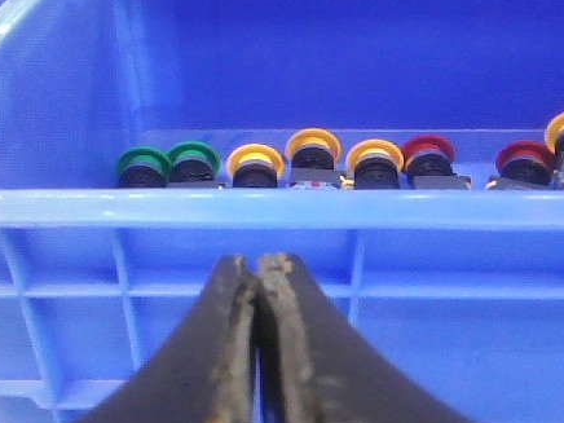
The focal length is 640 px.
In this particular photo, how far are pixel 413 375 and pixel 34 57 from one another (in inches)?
8.25

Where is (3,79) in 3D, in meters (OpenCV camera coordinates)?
(-0.113, -0.053, 0.251)

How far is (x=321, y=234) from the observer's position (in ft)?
0.554

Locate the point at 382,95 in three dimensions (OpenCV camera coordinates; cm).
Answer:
(7.4, -8.6, 46.8)

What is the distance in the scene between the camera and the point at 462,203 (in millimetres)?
165

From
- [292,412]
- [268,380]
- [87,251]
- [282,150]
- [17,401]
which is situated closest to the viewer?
[292,412]

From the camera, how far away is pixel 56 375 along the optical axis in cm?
20.3

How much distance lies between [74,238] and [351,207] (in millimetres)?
73

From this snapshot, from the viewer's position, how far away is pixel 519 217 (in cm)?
16.3

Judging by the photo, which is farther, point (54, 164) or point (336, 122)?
point (336, 122)

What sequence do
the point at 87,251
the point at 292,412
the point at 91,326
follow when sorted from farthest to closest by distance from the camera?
the point at 91,326 > the point at 87,251 > the point at 292,412

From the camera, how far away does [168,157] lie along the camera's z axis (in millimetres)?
418

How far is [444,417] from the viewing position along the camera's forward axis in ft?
0.221

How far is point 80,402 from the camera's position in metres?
0.208

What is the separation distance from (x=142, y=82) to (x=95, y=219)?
32.4cm

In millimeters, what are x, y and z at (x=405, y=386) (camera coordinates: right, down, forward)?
(14, 19, 74)

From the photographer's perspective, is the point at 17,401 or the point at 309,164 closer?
the point at 17,401

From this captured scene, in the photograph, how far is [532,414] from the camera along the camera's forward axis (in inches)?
8.80

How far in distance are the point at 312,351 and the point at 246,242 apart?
0.297 feet

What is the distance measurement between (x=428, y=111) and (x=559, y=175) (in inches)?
5.04

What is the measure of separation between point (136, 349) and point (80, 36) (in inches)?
8.59

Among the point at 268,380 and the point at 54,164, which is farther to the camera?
the point at 54,164

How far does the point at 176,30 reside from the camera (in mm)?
440
